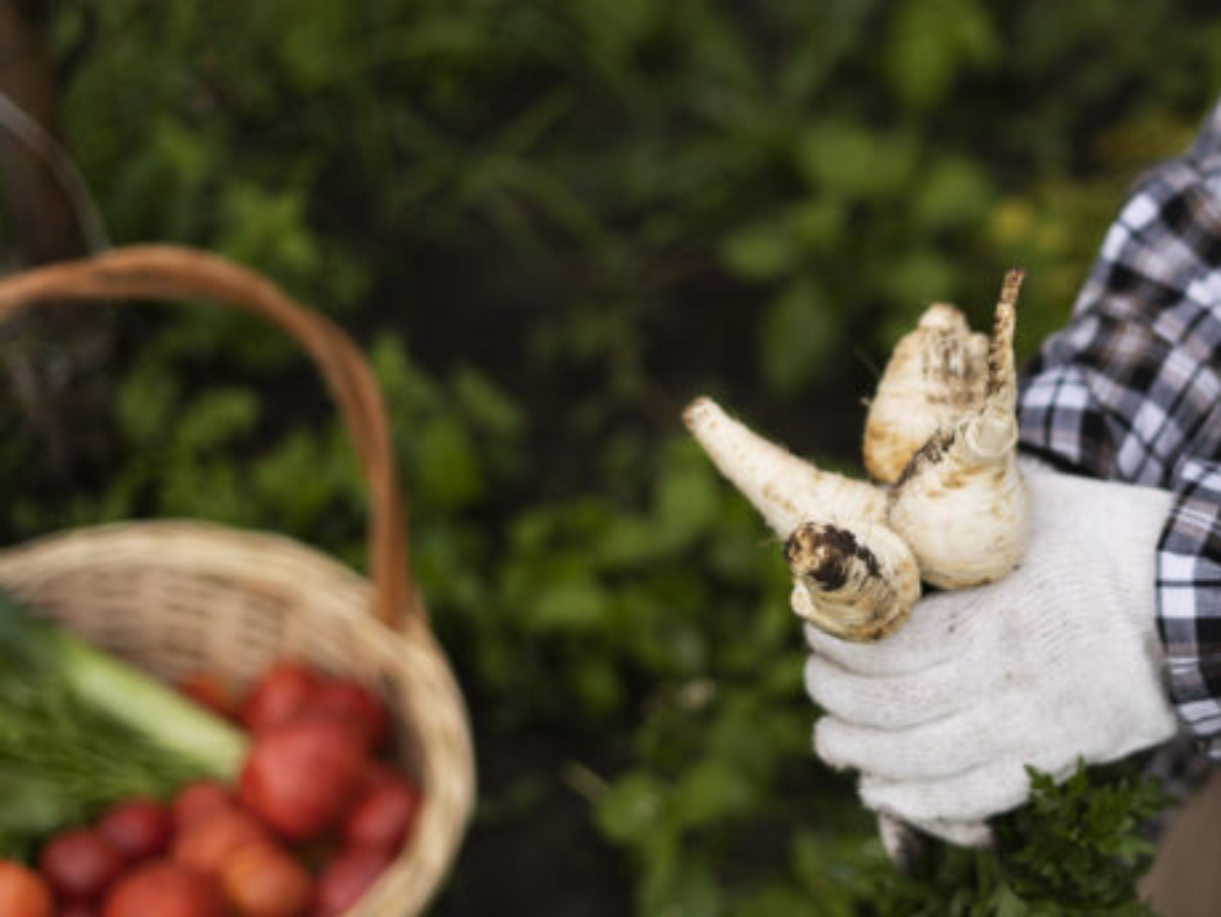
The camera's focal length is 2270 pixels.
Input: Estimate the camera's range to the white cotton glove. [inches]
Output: 27
